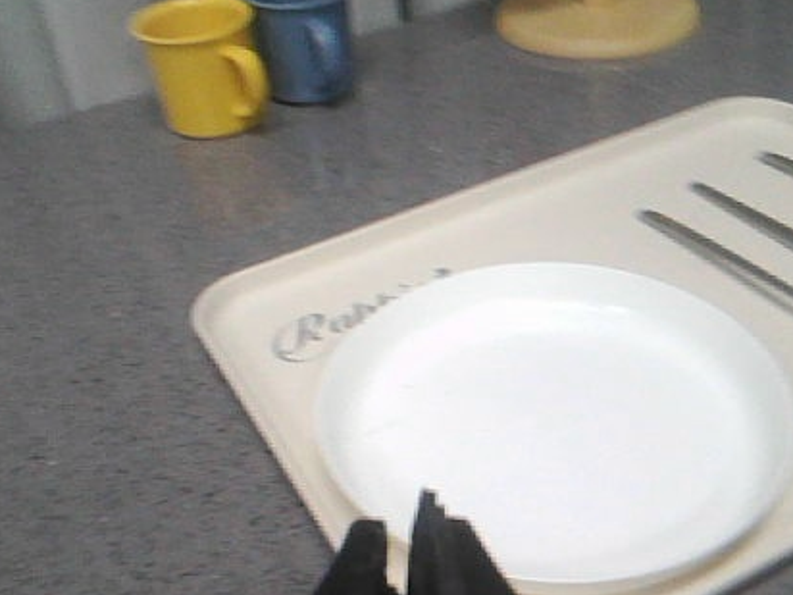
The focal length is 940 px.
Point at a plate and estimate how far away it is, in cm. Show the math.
Position in the image: (559, 416)
Edge pixels: (348, 327), (767, 517)
Span in pixels = √((767 − 348)² + (517 − 327)²) = 460 px
Physical span ≈ 18.7 cm
Distance from the camera = focal length × physical span / span in pixels = 940 × 18.7 / 460 = 38.2 cm
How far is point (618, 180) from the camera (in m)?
0.536
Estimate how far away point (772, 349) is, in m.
0.413
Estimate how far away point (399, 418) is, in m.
0.395
